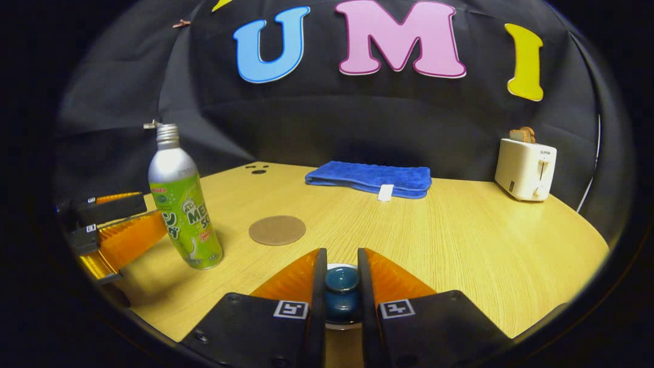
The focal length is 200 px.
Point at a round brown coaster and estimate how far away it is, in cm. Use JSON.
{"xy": [276, 230], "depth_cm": 30.7}
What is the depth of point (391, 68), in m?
0.50
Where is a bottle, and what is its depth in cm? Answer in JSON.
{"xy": [172, 174], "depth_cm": 13.7}
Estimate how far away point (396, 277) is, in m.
0.10
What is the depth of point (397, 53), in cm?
46.6
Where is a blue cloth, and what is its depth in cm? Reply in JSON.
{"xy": [362, 177], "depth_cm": 59.2}
